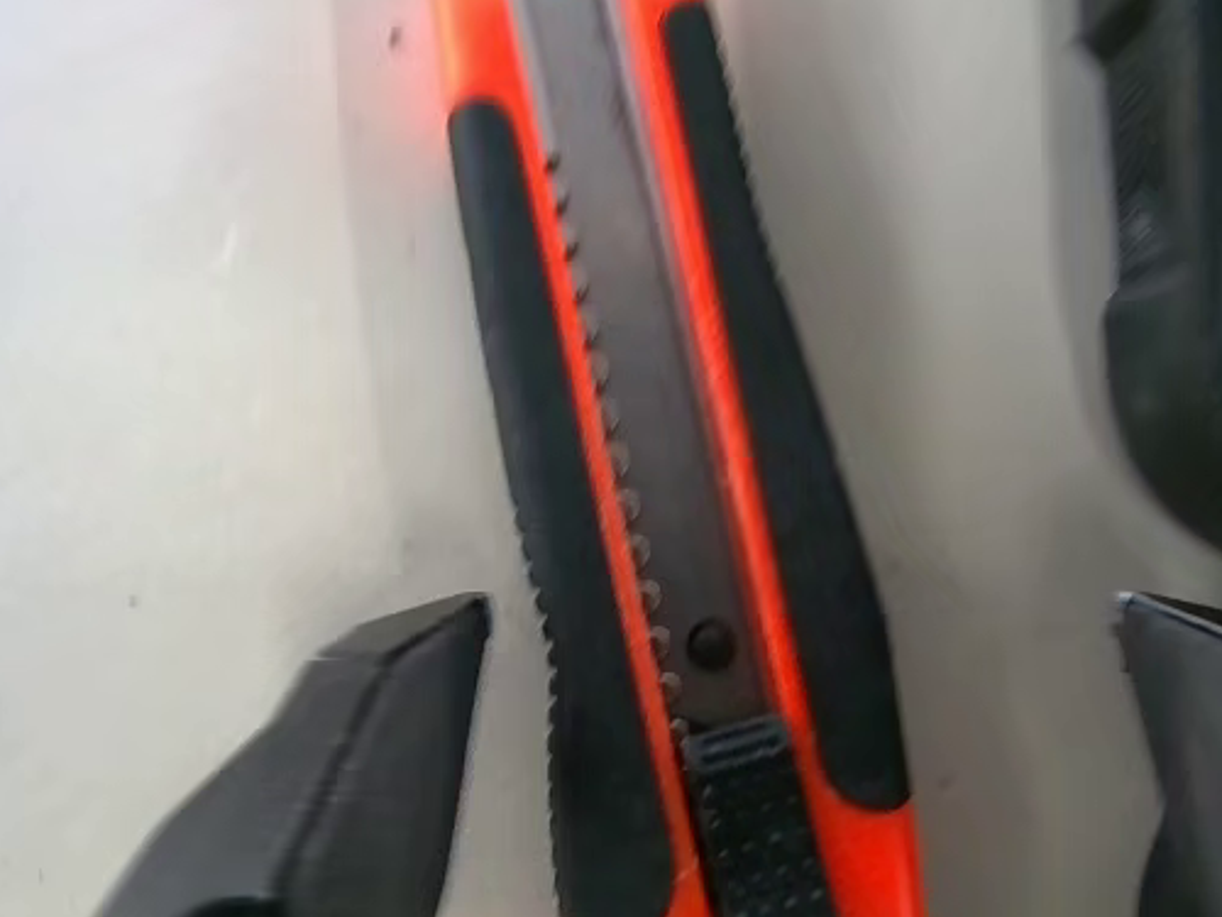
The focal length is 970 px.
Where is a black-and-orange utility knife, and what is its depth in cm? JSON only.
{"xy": [736, 844], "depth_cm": 9.4}
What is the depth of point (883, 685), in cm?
9.8
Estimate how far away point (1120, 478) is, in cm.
11.5
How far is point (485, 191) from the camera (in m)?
0.094
